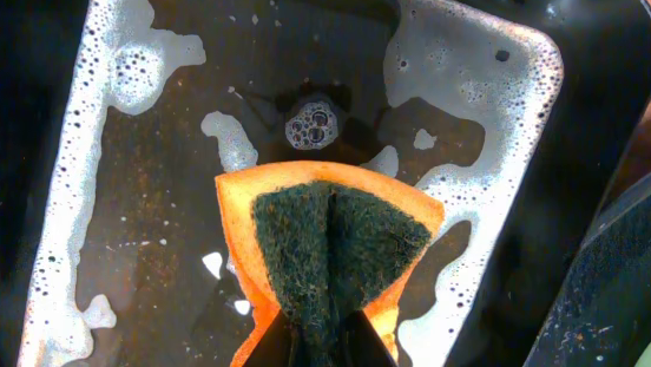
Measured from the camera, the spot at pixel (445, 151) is 14.9 centimeters away.
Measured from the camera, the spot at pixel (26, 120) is 12.4 centimeters away.
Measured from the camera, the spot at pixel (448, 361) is 16.5 centimeters away.
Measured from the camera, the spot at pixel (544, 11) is 13.3 centimeters away.
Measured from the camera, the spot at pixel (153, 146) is 14.4 centimeters away.
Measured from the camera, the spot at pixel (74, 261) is 14.9 centimeters away.
